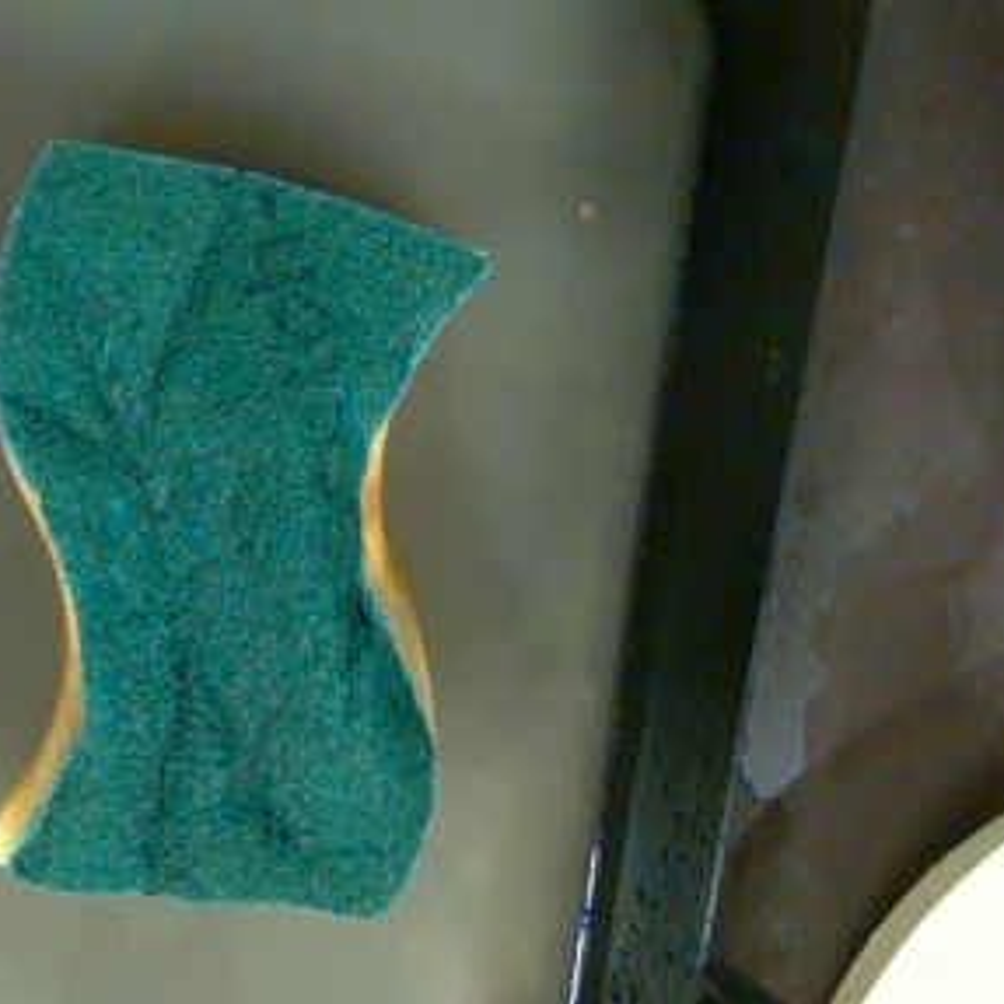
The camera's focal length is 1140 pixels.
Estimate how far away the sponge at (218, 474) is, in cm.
17.6
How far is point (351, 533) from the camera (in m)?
0.176
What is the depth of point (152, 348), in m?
0.168
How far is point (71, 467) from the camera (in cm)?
17.1
